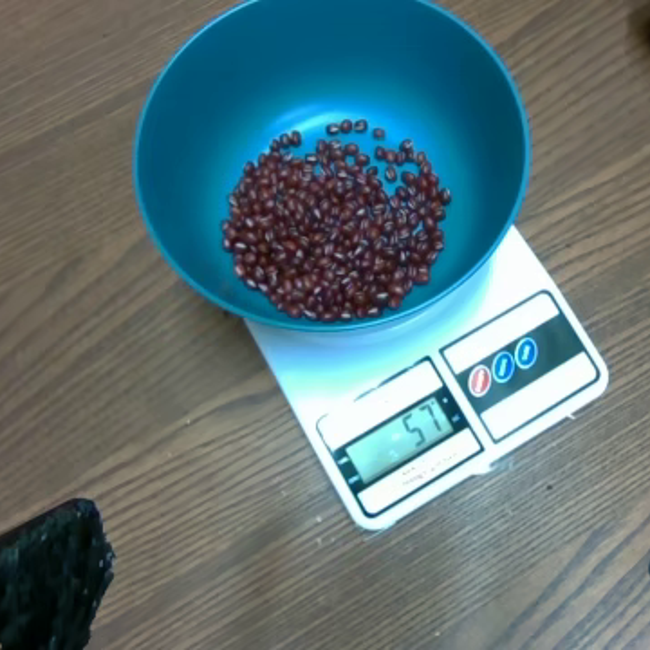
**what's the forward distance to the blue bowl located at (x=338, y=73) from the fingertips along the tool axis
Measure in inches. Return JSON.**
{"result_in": 10.2}

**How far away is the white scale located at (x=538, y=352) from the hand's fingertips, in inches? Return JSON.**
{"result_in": 8.9}

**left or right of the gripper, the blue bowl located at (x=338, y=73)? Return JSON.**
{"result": "left"}

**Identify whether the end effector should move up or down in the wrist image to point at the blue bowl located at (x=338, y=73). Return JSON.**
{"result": "up"}

